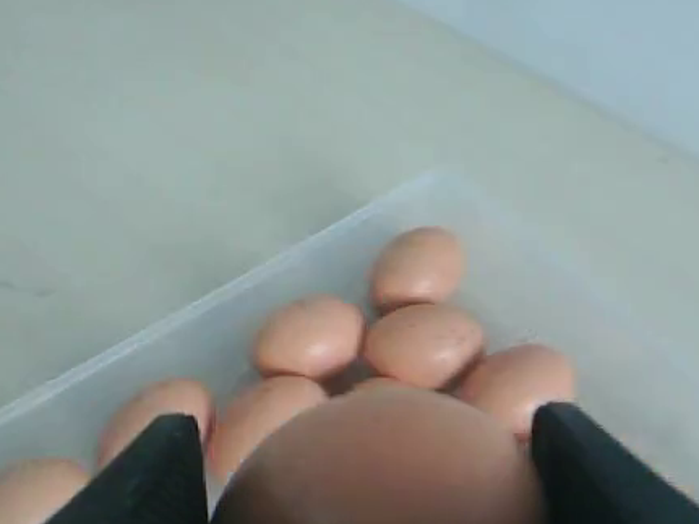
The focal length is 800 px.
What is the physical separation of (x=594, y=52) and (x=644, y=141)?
2.67 inches

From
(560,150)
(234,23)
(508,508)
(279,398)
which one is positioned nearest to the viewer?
(508,508)

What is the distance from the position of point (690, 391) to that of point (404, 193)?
193 mm

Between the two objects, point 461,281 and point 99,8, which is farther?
point 99,8

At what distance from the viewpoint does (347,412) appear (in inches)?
4.47

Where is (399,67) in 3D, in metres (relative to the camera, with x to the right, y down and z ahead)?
(0.036, -0.140, 0.573)

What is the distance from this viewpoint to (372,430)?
0.106 m

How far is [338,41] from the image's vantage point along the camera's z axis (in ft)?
1.936

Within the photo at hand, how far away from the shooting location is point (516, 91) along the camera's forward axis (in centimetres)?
55.8

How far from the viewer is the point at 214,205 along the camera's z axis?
1.583ft

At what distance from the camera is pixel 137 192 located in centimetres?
48.8

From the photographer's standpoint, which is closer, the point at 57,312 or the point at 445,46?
the point at 57,312

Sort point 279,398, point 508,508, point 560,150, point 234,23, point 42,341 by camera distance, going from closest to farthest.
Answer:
point 508,508, point 279,398, point 42,341, point 560,150, point 234,23

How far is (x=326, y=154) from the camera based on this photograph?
20.19 inches

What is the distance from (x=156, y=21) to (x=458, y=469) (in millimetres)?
562

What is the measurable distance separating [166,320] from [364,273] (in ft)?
0.359

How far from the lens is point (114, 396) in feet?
1.292

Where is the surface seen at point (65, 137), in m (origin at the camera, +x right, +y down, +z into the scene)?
(-0.183, -0.081, 0.517)

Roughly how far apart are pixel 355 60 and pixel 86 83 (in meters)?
0.188

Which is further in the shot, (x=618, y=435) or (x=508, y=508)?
(x=618, y=435)

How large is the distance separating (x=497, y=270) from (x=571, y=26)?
0.614ft

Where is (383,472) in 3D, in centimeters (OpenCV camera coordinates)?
(0.4, 2.6, 9.8)

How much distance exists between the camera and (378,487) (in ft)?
0.315
